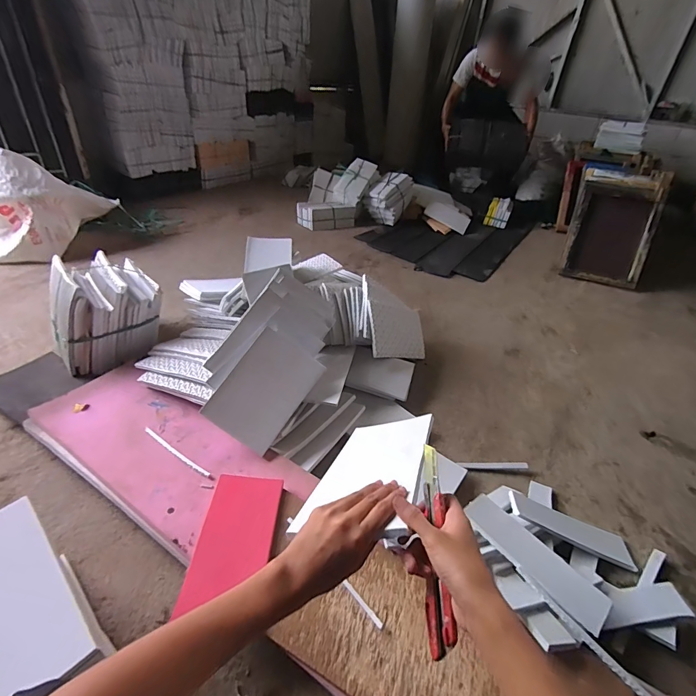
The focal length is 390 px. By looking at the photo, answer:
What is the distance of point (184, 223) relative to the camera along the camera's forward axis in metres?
2.203

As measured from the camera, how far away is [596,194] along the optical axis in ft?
6.245

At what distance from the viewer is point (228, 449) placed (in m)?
0.900

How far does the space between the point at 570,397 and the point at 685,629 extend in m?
0.633

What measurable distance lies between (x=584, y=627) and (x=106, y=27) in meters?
3.005

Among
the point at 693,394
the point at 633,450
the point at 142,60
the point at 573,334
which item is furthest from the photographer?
the point at 142,60

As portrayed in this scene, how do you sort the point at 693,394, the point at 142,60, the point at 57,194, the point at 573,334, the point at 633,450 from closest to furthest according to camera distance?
the point at 633,450 → the point at 693,394 → the point at 573,334 → the point at 57,194 → the point at 142,60

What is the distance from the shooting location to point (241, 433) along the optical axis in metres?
0.899

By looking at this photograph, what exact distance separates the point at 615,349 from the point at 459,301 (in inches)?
23.77

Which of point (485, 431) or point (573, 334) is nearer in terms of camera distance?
point (485, 431)

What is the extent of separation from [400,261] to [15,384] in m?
1.589

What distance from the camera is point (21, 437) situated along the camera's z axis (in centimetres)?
94.2

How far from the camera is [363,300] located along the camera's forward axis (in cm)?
117.8

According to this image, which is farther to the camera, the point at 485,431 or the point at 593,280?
the point at 593,280

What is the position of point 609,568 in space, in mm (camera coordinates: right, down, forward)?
(529, 446, 791)

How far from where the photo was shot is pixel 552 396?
4.005 ft

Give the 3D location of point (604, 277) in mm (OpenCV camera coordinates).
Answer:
(1244, -340, 1892)

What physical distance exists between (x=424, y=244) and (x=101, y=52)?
1963 mm

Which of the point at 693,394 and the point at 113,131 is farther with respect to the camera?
the point at 113,131

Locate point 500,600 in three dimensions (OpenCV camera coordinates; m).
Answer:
(0.118, 0.196, 0.304)

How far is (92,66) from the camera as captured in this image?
204.1cm

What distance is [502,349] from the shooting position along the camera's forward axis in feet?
4.646

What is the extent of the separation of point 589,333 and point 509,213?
1261 millimetres
